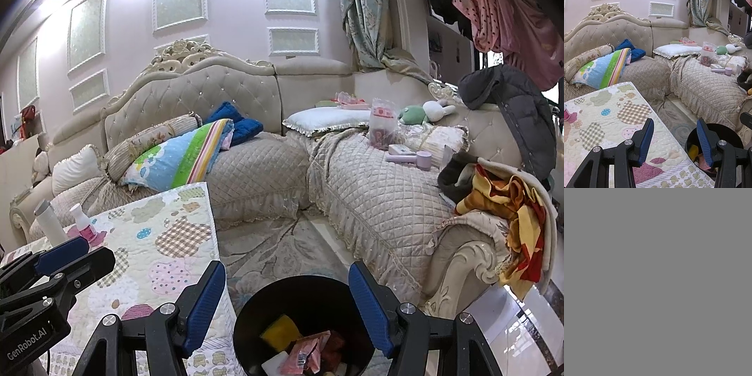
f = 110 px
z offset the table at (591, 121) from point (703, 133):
27 centimetres
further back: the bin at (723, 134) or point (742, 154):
The bin at (723, 134)
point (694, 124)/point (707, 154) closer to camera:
Point (707, 154)
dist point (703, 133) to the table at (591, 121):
40 centimetres
